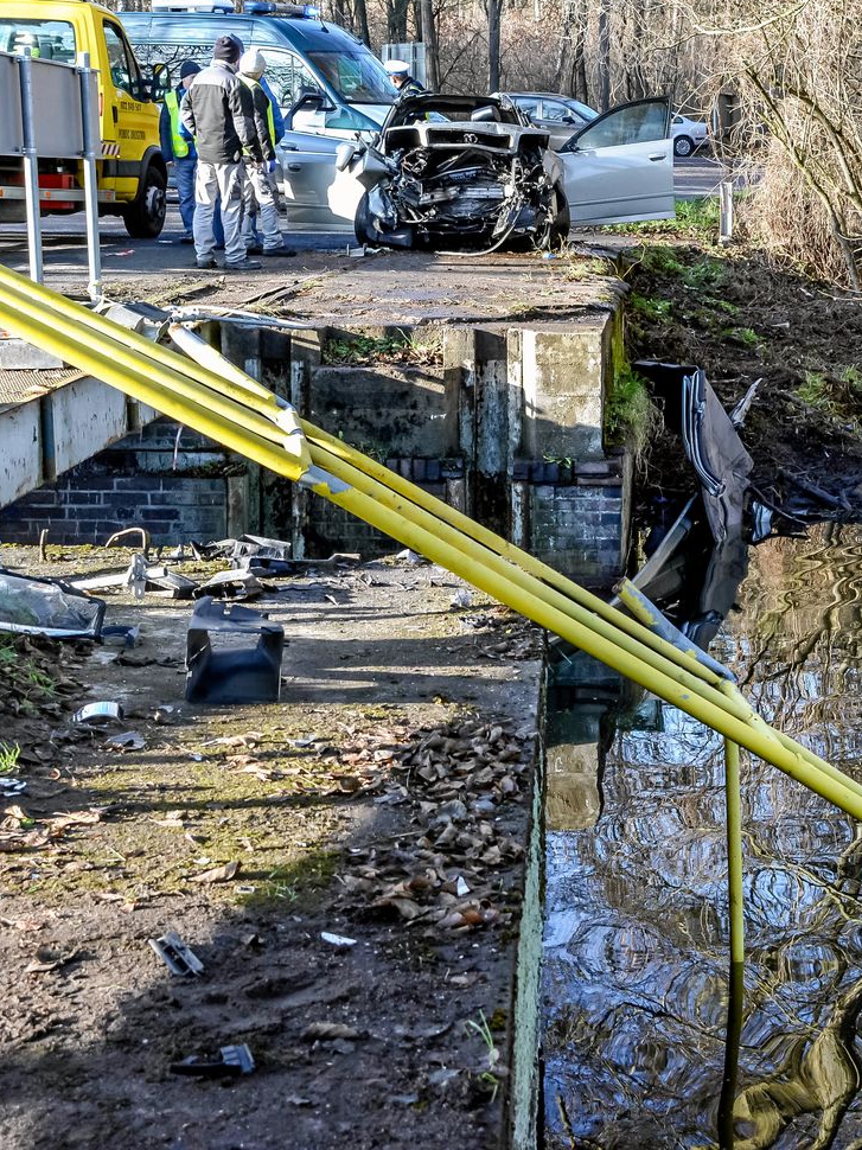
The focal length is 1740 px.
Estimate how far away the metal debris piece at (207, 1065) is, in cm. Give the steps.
Edges: (169, 1067), (253, 1059)
Real size ~ 17.0 cm
Size in pixels = sqrt((253 - 169)**2 + (1067 - 1059)**2) = 84 px
Depth = focal length * real size / size in pixels = 1740 * 17.0 / 84 = 352.1 cm
